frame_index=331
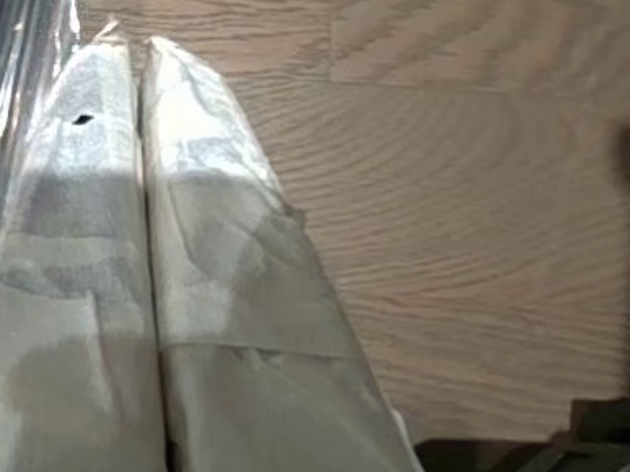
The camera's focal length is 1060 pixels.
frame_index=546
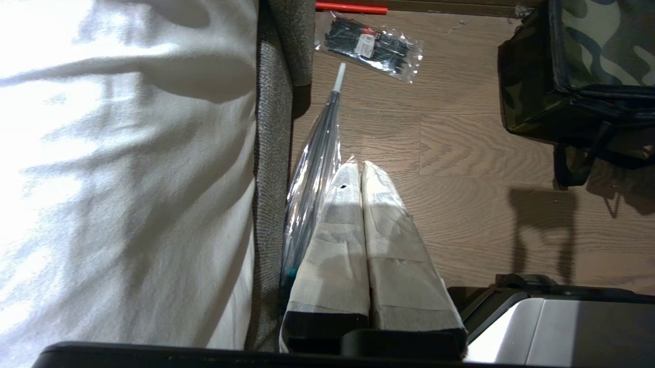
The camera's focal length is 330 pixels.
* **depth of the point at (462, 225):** 0.660 meters.
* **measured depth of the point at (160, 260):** 0.175 meters.
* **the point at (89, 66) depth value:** 0.136 meters.
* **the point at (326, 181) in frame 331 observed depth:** 0.693 meters.
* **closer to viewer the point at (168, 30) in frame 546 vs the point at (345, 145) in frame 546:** The point at (168, 30) in frame 546.
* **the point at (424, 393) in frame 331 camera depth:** 0.702 meters.
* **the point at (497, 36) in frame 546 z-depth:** 0.707 meters.
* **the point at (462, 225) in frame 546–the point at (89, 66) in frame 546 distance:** 0.652 meters.
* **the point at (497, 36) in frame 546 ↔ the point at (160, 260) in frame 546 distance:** 0.790 meters.
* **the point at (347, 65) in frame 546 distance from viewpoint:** 0.709 meters.
